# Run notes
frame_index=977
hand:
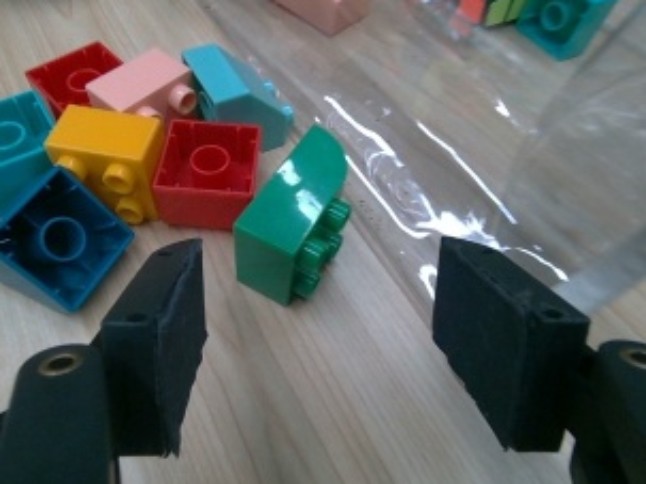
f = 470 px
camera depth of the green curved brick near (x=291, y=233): 126 millimetres
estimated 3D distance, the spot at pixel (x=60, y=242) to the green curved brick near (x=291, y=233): 72 millimetres
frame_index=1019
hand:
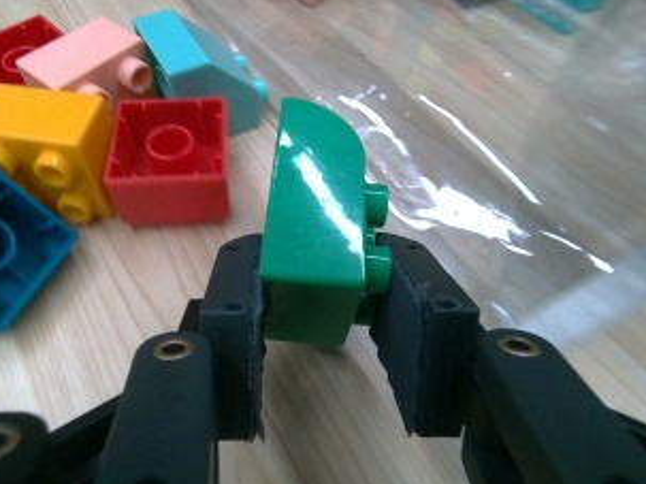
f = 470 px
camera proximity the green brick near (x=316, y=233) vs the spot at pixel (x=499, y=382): the spot at pixel (x=499, y=382)
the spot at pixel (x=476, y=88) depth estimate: 183 millimetres
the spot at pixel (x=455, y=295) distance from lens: 78 millimetres
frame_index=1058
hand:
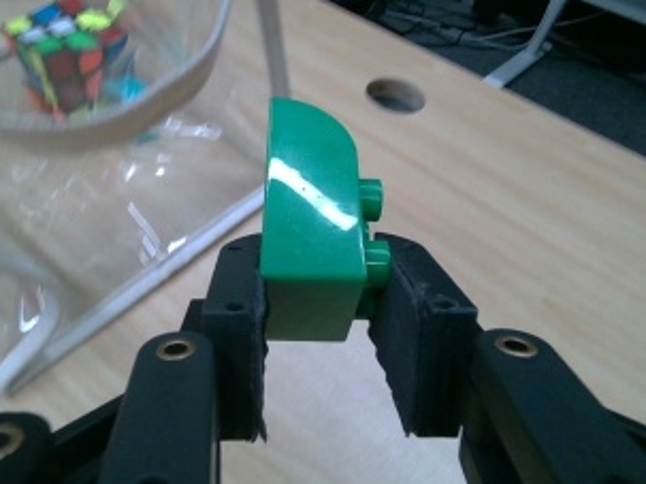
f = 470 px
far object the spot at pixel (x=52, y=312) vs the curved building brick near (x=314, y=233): the spot at pixel (x=52, y=312)
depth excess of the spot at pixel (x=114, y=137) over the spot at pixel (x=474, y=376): 53 millimetres
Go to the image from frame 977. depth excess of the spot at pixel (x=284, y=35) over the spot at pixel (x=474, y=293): 139 millimetres
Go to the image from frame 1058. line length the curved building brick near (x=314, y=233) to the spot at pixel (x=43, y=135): 74 millimetres
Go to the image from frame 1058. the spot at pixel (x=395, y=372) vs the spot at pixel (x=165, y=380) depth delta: 26 millimetres
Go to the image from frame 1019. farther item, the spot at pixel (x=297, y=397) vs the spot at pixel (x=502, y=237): the spot at pixel (x=502, y=237)
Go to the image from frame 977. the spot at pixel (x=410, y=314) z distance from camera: 153 millimetres
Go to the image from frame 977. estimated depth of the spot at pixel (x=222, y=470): 121 millimetres
